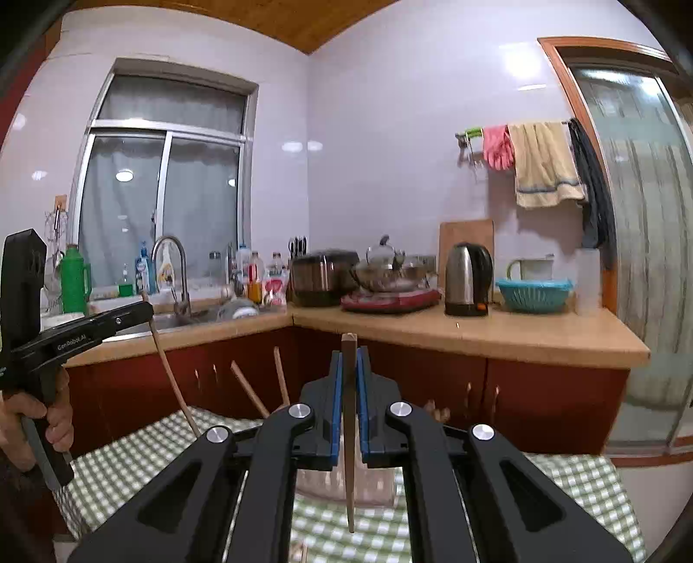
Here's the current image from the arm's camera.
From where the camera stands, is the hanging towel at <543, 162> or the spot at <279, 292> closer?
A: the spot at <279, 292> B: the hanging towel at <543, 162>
B
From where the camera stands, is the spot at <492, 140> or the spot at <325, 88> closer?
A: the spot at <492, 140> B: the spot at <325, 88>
A
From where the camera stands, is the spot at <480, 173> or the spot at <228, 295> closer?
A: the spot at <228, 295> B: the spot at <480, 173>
B
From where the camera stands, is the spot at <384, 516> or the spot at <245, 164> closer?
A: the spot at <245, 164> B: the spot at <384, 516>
B
